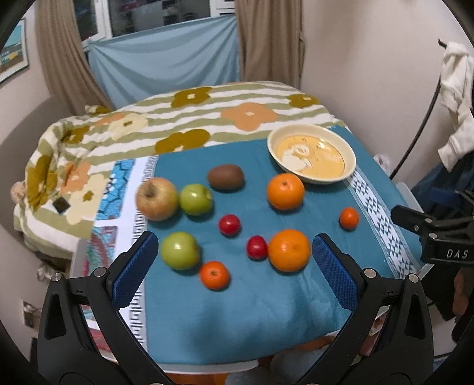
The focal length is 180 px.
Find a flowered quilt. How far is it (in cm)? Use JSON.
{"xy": [177, 124], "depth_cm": 87.7}
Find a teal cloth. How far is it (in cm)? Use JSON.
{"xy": [237, 299], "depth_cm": 20.5}
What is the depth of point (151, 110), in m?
1.015
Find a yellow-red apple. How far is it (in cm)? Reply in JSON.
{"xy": [157, 198], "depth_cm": 25.6}
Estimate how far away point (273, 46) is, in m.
1.193
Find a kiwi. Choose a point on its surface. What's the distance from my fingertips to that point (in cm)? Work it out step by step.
Where the fingertips would meet: pixel (235, 228), depth ≈ 13.1 cm
Kiwi: pixel (225, 176), depth ≈ 31.5 cm
Ahead = object depth - fingertip depth = 31.5 - 13.1 = 18.4 cm
Right of the fingertips ≈ -1.8 cm
Down from the fingertips ≈ -4.2 cm
Straight-line distance = √(ahead² + right² + down²) = √(18.4² + (-1.8)² + (-4.2)²) = 19.0 cm
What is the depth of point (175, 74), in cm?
131.1
